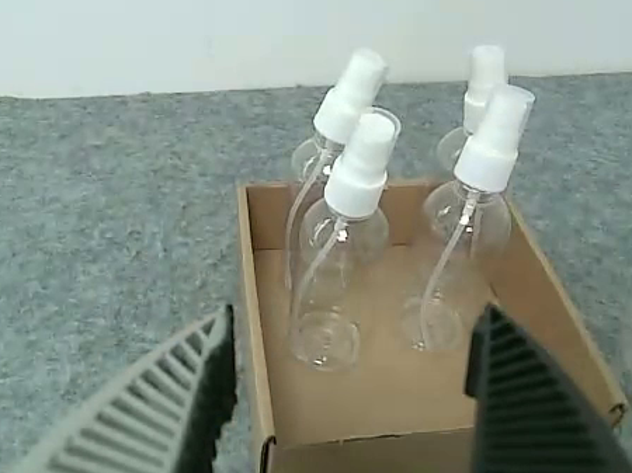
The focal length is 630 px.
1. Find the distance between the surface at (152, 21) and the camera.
That's 48.0 cm.
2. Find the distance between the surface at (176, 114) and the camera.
That's 48.8 cm.
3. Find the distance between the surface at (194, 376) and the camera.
That's 10.2 cm.
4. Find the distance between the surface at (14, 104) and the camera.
That's 48.1 cm.
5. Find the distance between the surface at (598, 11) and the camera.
That's 54.1 cm.
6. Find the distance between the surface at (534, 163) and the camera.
That's 48.2 cm.
